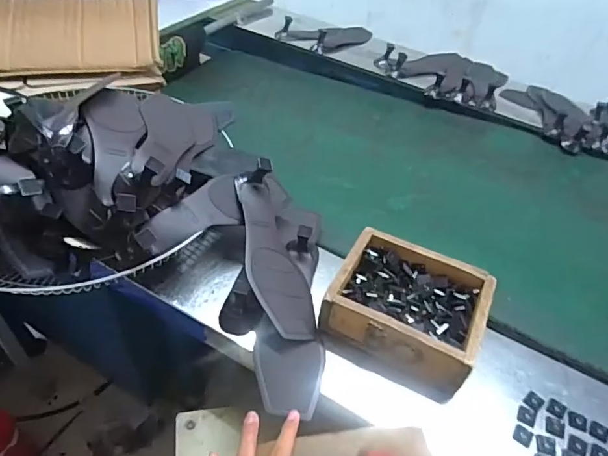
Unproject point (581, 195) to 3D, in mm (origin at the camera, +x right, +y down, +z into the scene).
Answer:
(511, -59, 839)

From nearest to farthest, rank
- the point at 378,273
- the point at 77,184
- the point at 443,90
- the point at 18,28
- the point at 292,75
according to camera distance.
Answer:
the point at 77,184 < the point at 378,273 < the point at 18,28 < the point at 443,90 < the point at 292,75

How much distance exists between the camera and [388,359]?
0.532 meters

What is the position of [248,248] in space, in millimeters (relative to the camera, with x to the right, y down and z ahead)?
(-70, 26, 575)

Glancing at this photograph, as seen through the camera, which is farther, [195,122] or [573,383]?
[195,122]

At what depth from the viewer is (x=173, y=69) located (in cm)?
108.5

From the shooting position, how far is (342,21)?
200.8cm

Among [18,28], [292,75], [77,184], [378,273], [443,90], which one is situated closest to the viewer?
[77,184]

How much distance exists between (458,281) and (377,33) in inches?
64.37

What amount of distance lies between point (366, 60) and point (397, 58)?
0.258ft

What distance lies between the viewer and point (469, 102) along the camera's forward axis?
1.019 meters

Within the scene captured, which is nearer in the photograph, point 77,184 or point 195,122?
point 77,184

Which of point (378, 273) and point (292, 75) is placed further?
point (292, 75)

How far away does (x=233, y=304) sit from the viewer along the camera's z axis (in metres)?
0.566

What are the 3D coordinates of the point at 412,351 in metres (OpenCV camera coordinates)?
(0.122, 0.138, 0.512)

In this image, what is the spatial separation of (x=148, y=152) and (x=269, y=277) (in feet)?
0.737

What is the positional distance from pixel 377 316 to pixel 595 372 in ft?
1.023

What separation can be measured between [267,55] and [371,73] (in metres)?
0.299

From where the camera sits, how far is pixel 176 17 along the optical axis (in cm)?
120.5

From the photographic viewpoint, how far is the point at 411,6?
1821 millimetres

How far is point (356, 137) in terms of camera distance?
0.947 metres

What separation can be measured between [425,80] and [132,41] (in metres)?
0.631

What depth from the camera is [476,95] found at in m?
1.023
